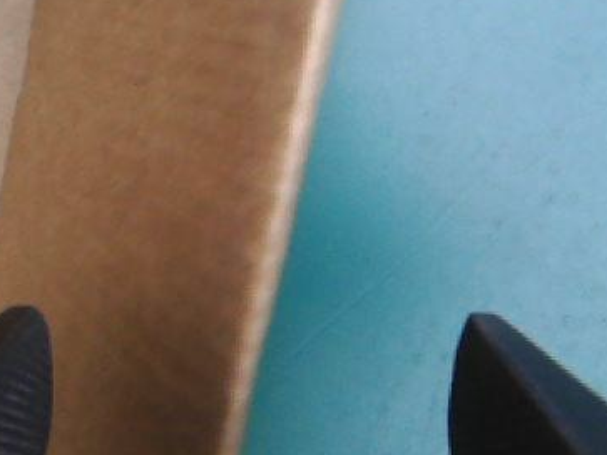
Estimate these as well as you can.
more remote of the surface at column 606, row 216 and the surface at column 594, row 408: The surface at column 606, row 216.
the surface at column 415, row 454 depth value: 22.3 cm.
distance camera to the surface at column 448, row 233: 21.7 cm.
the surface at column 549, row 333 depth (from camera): 22.0 cm.
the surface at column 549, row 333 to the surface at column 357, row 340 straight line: 4.8 cm.
